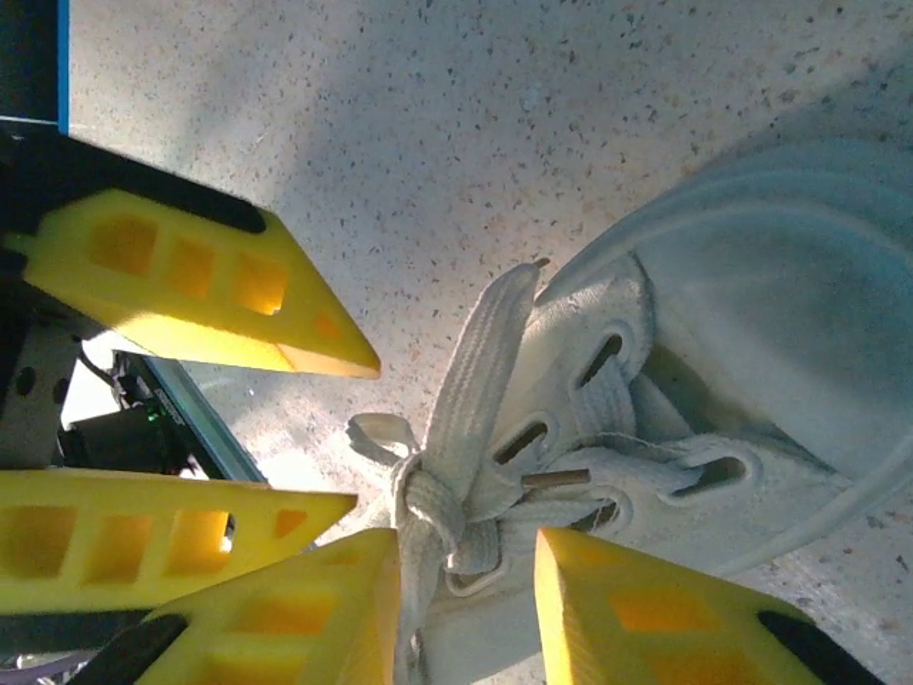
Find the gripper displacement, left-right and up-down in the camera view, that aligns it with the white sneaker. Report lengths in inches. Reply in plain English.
Lining the jaws up with the white sneaker requires a translation of 2.2 inches right and 0.4 inches up.
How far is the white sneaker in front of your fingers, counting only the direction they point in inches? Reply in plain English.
Ignoring sideways offset, the white sneaker is ahead of the fingertips along the gripper's pointing direction by 1.7 inches.
